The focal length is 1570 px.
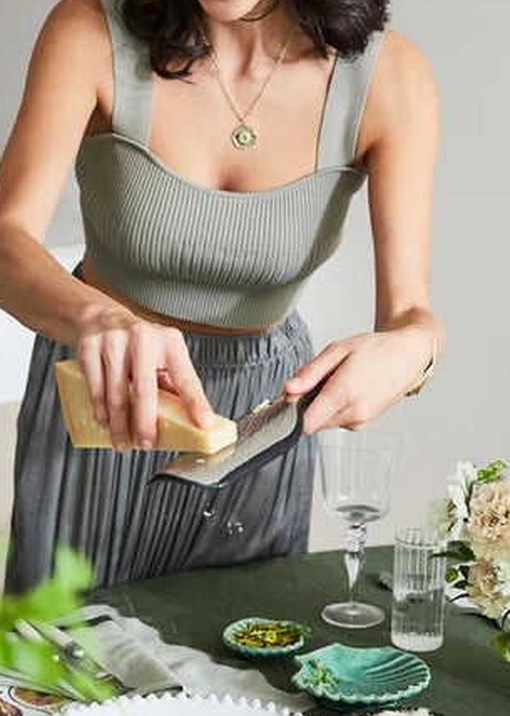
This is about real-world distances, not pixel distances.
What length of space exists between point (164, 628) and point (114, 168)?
68 cm

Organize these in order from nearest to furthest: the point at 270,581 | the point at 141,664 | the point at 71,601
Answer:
1. the point at 71,601
2. the point at 141,664
3. the point at 270,581

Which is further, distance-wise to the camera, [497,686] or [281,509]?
[281,509]

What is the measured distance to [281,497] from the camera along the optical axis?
7.00 ft

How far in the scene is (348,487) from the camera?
1763mm

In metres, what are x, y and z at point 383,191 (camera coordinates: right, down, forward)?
(0.17, -0.22, 2.10)

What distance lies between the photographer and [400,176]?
2.10m

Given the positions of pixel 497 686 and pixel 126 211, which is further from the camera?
pixel 126 211

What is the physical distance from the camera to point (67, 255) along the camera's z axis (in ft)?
11.2

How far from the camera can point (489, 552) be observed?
1.50 meters

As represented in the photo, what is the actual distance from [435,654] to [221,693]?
257 mm

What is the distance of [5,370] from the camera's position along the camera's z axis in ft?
11.0

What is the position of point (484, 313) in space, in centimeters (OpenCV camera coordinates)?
(51, -10, 351)

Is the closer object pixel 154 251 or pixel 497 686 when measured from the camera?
pixel 497 686

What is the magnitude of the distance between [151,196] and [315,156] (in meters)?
0.23

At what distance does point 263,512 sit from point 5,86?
2.83 m

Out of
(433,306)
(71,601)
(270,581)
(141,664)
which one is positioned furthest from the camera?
(433,306)

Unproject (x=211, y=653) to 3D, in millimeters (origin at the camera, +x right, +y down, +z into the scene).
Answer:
(-46, 313, 1670)

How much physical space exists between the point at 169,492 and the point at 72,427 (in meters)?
0.48

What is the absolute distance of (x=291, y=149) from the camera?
7.02 feet

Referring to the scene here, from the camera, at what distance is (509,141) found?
339 centimetres

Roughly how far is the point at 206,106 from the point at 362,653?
841mm

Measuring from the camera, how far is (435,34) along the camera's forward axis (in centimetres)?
348
